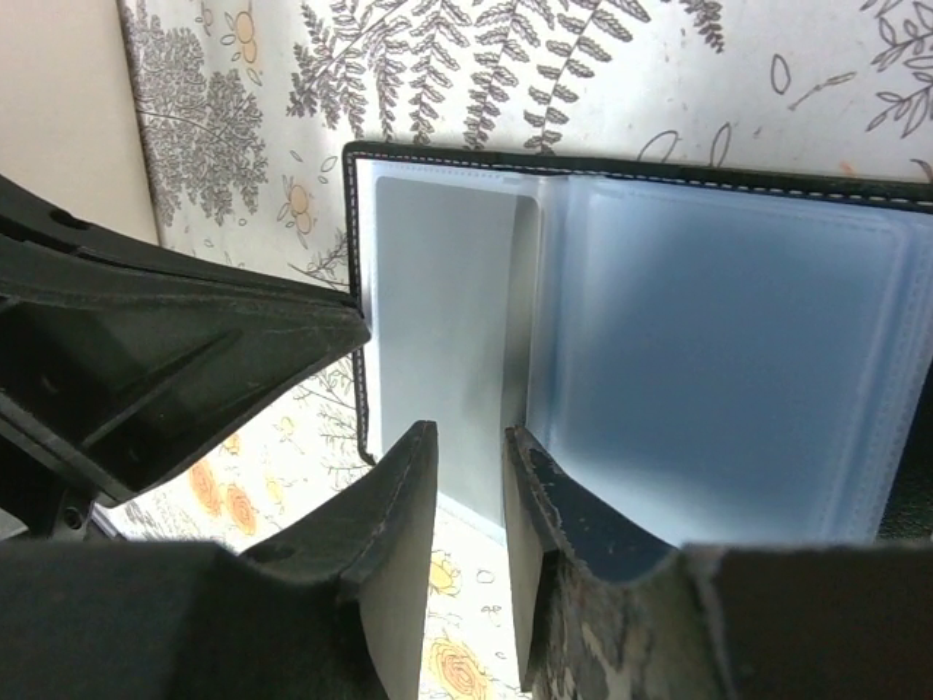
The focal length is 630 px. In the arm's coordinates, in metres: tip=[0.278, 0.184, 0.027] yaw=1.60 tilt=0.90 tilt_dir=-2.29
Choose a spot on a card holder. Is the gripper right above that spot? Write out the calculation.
Card holder: pixel (747, 334)
Where the gripper would land: (522, 410)
Error right in the image ≈ 0.054 m
Error up in the image ≈ 0.030 m
Image right, in the arm's axes = (cos(yaw), sin(yaw)) = (cos(1.60), sin(1.60)) = (-0.029, 1.000)
Image up, in the arm's axes = (-sin(yaw), cos(yaw)) = (-1.000, -0.029)
Move = error right × image right + error up × image up = 0.054 × (-0.029, 1.000) + 0.030 × (-1.000, -0.029) = (-0.032, 0.053) m
New position = tip + move = (0.278, 0.184) + (-0.032, 0.053) = (0.246, 0.237) m
Length of the move = √((-0.032)² + 0.053²) = 0.062 m
Lined up (within 0.02 m)? 0.062 ≥ 0.02, so no
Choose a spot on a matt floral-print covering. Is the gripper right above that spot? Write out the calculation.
Matt floral-print covering: pixel (919, 91)
Where the gripper would land: (522, 410)
Error right in the image ≈ 0.073 m
Error up in the image ≈ 0.073 m
Image right, in the arm's axes = (cos(yaw), sin(yaw)) = (cos(1.60), sin(1.60)) = (-0.029, 1.000)
Image up, in the arm's axes = (-sin(yaw), cos(yaw)) = (-1.000, -0.029)
Move = error right × image right + error up × image up = 0.073 × (-0.029, 1.000) + 0.073 × (-1.000, -0.029) = (-0.075, 0.071) m
New position = tip + move = (0.278, 0.184) + (-0.075, 0.071) = (0.203, 0.255) m
Length of the move = √((-0.075)² + 0.071²) = 0.103 m
Lined up (within 0.02 m)? 0.103 ≥ 0.02, so no
